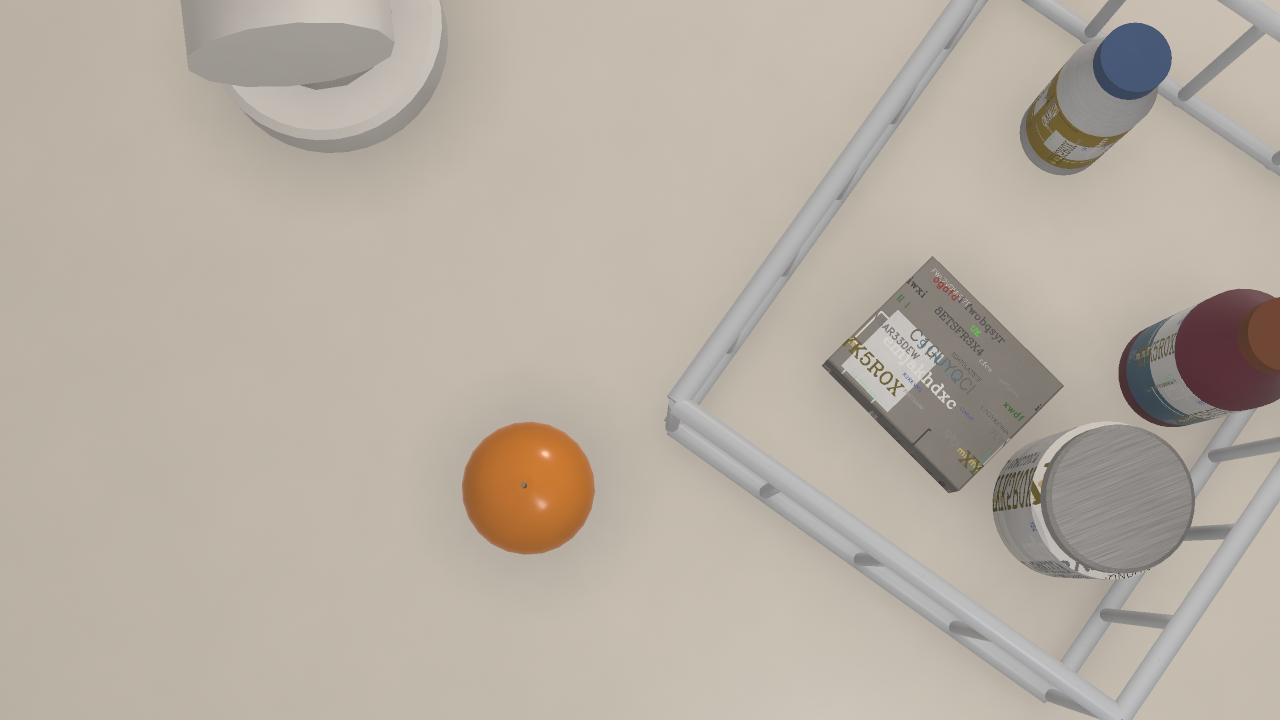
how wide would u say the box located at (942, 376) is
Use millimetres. 87 millimeters
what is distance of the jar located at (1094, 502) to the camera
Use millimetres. 751 millimeters
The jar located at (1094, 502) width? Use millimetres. 68 millimeters
